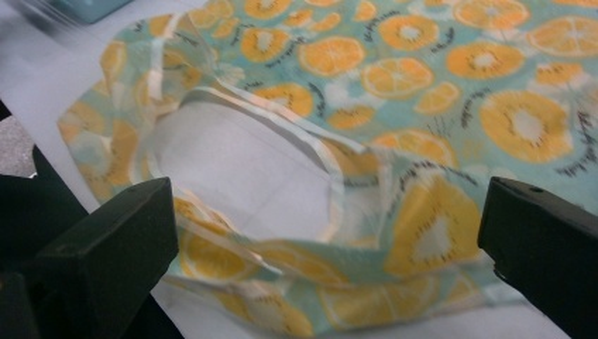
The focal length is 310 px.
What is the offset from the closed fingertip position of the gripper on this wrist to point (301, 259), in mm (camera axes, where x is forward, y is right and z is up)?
(6, -8, -28)

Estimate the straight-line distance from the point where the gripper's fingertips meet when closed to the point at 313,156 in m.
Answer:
0.079

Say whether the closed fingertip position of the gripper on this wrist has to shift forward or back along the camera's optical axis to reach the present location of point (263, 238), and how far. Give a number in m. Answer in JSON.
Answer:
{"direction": "forward", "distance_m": 0.054}

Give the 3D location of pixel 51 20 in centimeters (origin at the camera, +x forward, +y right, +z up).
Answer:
(36.9, -29.9, 18.0)

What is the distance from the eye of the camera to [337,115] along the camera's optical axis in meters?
0.206

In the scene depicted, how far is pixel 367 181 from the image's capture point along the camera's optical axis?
0.558 ft

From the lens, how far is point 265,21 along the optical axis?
28.8 centimetres

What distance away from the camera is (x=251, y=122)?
0.217 meters

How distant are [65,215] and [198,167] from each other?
5.19 inches

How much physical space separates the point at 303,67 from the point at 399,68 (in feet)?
0.236

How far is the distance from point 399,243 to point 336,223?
0.053 metres

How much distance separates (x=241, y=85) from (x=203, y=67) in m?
0.031

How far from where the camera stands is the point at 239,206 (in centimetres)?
18.1

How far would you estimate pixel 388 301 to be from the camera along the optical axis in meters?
0.125

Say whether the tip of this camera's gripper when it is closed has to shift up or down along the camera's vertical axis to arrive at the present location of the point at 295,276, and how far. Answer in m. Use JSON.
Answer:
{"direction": "down", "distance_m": 0.039}

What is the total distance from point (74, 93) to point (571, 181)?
1.214 ft

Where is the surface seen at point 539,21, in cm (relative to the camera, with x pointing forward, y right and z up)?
(21.4, 16.9, 10.3)

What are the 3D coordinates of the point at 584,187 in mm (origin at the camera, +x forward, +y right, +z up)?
(146, 137, -9)

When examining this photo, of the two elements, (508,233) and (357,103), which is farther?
(357,103)

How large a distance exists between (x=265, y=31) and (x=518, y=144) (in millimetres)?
215

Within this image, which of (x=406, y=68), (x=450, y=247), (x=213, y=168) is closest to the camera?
(x=450, y=247)

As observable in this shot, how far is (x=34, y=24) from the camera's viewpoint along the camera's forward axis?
1.213 ft

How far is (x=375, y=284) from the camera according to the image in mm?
123

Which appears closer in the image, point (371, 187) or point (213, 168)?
point (371, 187)

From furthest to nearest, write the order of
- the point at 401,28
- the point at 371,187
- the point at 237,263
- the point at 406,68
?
the point at 401,28 → the point at 406,68 → the point at 371,187 → the point at 237,263

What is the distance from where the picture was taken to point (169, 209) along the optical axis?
85mm

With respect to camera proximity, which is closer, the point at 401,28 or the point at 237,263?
the point at 237,263
